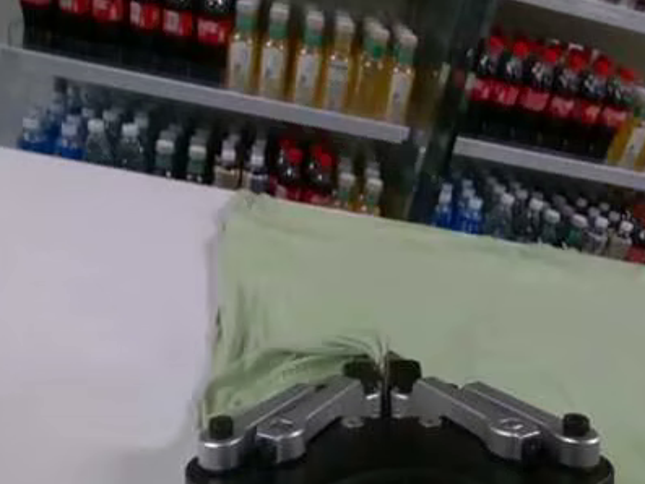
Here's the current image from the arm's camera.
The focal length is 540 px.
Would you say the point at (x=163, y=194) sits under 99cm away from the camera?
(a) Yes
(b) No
(a) Yes
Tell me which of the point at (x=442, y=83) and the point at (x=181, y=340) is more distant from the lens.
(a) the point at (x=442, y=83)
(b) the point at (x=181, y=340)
(a) the point at (x=442, y=83)
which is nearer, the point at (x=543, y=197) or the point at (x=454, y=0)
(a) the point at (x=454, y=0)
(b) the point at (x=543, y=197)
(a) the point at (x=454, y=0)
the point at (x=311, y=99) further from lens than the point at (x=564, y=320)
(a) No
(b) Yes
(b) Yes
